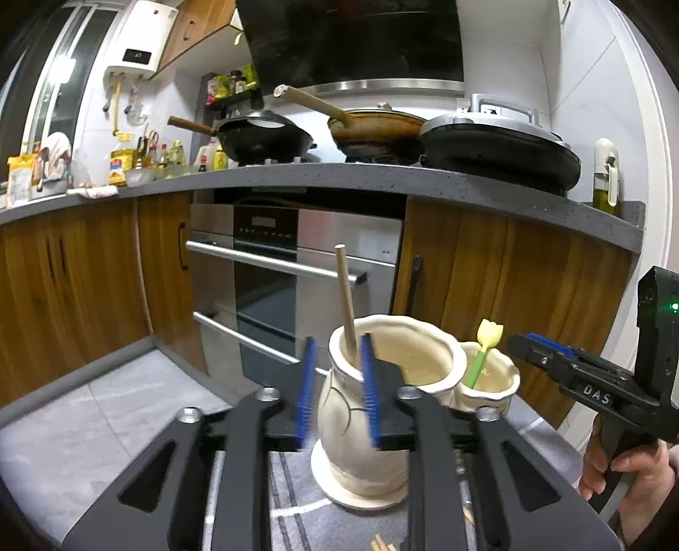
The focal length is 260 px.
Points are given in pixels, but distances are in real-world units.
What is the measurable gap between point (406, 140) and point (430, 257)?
344mm

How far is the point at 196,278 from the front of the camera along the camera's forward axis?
0.692 metres

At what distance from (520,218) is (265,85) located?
1174 mm

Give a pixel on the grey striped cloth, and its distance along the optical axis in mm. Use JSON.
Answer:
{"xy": [293, 499], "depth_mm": 163}

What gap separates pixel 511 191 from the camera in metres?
0.298

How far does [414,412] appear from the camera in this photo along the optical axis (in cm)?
6.9

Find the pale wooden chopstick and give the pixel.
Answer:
[346, 313]

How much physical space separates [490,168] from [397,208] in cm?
17.6

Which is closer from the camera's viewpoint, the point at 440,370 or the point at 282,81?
the point at 440,370

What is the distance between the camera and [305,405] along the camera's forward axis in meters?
0.078

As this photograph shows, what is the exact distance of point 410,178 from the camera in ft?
1.179

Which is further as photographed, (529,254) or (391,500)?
(529,254)

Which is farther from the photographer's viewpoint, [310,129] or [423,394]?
[310,129]

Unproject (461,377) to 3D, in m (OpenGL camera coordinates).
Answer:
(0.066, -0.053, -0.126)

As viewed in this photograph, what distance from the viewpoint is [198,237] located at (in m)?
0.643

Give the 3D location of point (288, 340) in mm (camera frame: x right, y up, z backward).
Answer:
(-120, -140, -586)

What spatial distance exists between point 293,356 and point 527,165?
596 mm

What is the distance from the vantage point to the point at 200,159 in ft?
3.740

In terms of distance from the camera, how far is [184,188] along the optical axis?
23.32 inches
